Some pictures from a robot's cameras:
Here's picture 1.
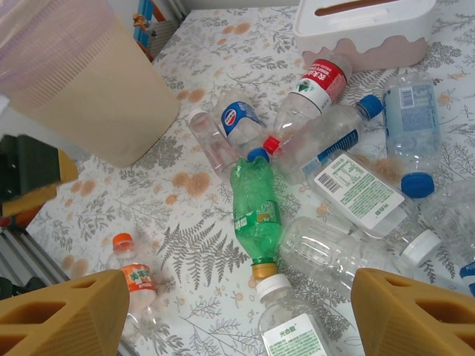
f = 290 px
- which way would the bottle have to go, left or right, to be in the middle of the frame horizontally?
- Left
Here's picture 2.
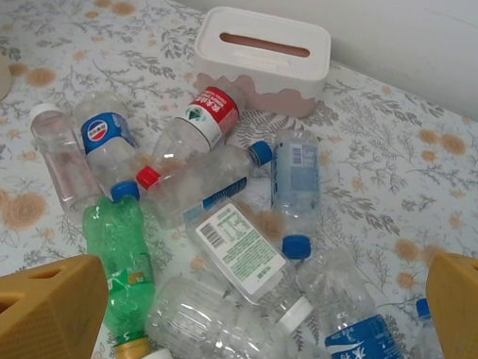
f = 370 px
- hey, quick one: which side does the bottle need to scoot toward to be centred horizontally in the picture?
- Left
